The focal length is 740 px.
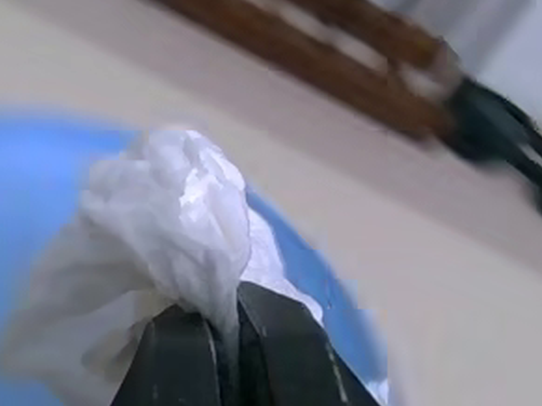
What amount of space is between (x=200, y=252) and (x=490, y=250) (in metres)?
0.384

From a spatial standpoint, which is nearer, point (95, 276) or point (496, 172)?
point (95, 276)

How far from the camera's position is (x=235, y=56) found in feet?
1.557

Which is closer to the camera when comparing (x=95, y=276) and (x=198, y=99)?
(x=95, y=276)

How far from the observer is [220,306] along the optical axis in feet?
0.282

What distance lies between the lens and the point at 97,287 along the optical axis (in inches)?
4.23

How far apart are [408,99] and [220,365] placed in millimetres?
449

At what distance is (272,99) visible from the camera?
0.458 m

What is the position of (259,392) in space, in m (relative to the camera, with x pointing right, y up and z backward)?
(-0.001, -0.019, -0.073)

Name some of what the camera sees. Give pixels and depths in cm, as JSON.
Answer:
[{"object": "crumpled white wad", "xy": [159, 233], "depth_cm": 9.4}]

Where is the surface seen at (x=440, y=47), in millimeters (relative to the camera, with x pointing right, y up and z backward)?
(119, 111, -571)

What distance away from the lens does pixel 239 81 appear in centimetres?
45.5

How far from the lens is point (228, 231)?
9.5 centimetres

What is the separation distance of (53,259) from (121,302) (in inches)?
0.61

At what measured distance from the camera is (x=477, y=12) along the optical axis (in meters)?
0.597

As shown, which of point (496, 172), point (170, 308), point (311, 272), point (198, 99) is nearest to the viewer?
point (170, 308)

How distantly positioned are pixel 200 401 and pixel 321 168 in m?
0.360

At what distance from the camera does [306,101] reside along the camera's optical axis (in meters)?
0.476
